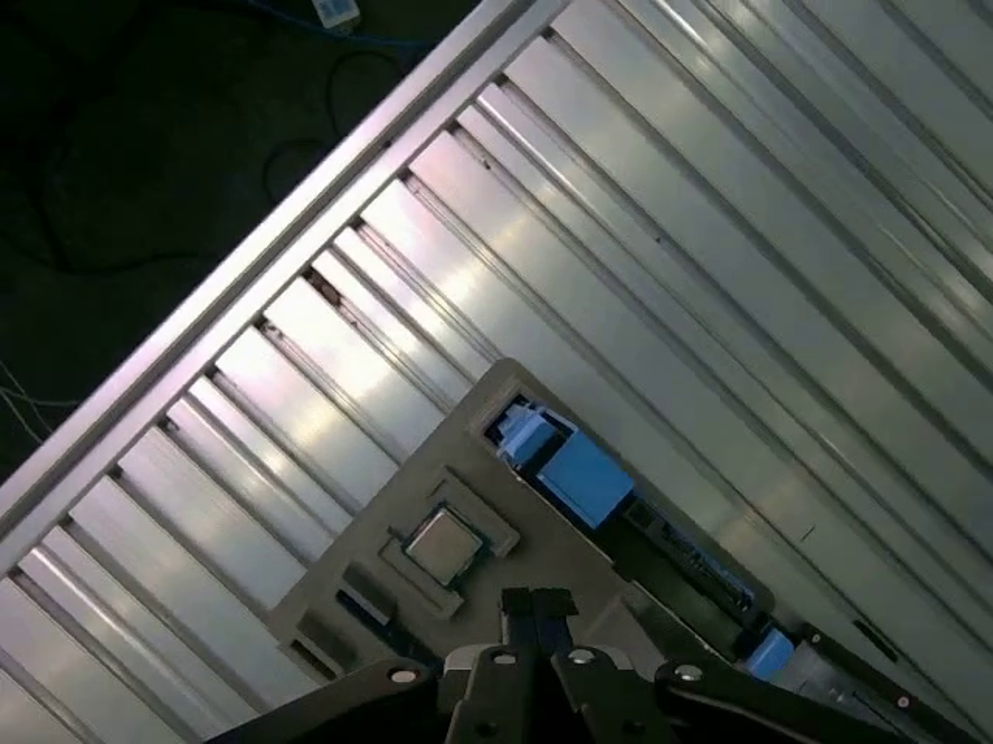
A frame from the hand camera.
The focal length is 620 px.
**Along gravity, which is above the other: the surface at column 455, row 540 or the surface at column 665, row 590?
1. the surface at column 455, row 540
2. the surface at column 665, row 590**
2

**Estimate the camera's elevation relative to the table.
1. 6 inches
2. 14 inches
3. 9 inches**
2

